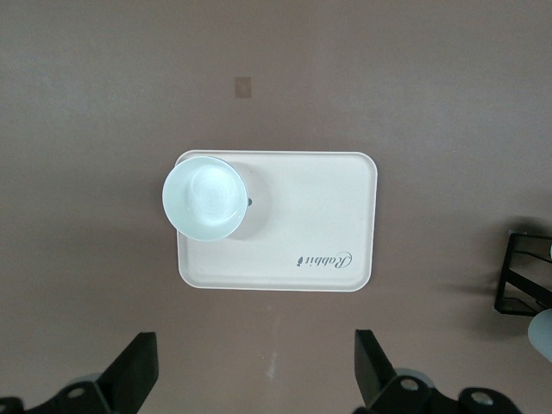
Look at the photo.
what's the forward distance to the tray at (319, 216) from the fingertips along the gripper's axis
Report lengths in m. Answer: 0.360
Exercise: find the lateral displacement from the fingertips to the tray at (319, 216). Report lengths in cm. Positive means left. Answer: -7.3
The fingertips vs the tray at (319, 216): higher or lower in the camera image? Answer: lower
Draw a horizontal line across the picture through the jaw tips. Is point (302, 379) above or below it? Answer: below
